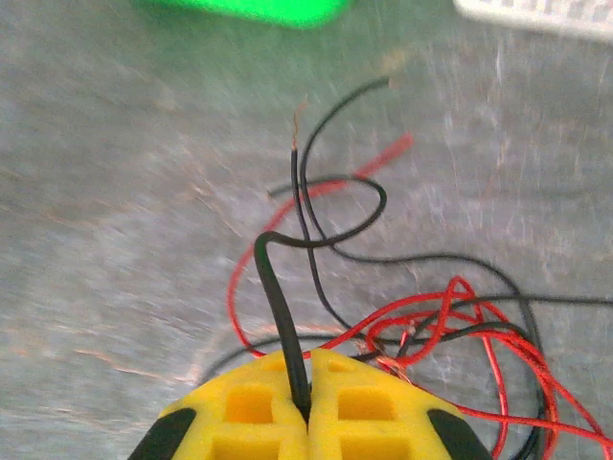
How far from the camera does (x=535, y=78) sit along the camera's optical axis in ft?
0.694

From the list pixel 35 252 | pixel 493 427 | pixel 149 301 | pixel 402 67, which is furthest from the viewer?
pixel 35 252

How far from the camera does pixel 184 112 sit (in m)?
0.261

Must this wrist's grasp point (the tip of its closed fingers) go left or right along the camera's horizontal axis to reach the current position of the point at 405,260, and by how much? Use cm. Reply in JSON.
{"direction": "right", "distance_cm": 5.5}

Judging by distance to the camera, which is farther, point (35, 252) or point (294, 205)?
point (35, 252)

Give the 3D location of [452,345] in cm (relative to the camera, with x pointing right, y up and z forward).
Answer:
(7.9, -6.6, 20.7)

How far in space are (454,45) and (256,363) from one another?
222 millimetres

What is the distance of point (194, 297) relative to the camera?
24.4 centimetres

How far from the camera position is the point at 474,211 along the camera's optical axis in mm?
212

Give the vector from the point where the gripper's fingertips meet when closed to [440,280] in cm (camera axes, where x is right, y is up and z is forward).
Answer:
(7.3, 0.5, 11.8)

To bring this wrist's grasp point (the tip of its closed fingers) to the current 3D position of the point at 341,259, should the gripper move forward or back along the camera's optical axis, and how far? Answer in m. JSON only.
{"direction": "forward", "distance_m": 0.132}

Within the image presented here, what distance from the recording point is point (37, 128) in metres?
0.289

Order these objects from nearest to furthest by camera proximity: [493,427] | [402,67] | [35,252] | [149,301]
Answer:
[493,427] → [402,67] → [149,301] → [35,252]

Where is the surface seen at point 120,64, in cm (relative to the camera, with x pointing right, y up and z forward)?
(-14.2, 12.1, 27.7)

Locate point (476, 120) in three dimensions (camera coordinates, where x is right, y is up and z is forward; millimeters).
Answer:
(97, 62, 216)

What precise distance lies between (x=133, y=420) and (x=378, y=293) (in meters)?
0.182

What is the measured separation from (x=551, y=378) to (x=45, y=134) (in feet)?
1.220

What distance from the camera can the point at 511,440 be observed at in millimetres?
195

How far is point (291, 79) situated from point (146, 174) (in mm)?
121

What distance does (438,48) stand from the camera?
0.226 m

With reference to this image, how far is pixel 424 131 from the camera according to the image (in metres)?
0.222

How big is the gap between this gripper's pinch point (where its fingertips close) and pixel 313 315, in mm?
134

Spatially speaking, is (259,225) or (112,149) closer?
(259,225)

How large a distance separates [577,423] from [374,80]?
0.219 metres

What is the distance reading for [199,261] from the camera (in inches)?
9.69

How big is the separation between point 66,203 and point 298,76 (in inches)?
7.62
